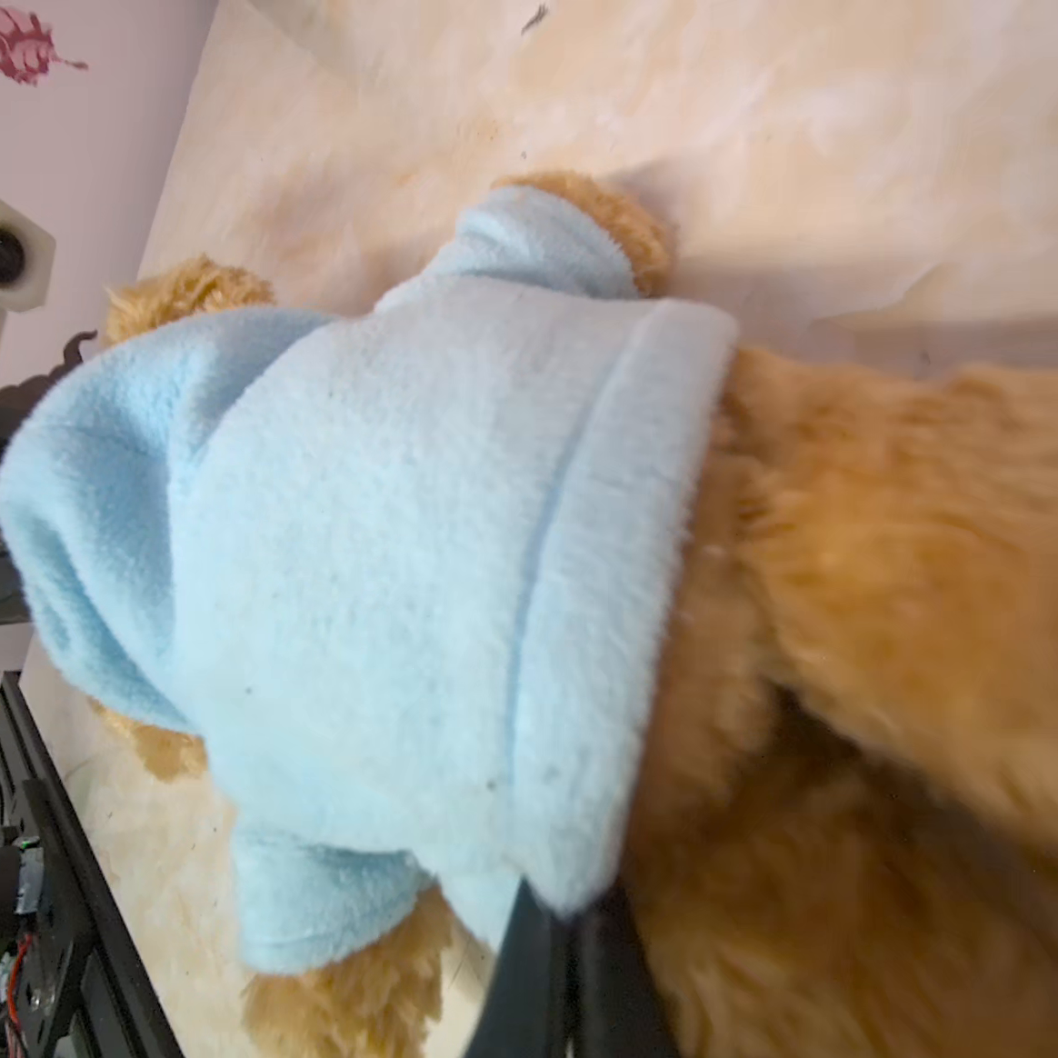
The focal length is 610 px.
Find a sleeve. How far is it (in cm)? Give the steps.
Position in the image: (317, 899)
Endpoints: (236, 891), (394, 926)
Size in the image = √((394 − 236)² + (926 − 891)²) = 162 px
Actual size ≈ 3.2 cm
Depth = focal length × actual size / size in the image = 610 × 3.2 / 162 = 12.0 cm
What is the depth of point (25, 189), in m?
0.57
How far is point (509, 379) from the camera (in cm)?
8.6
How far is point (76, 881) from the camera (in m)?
0.35
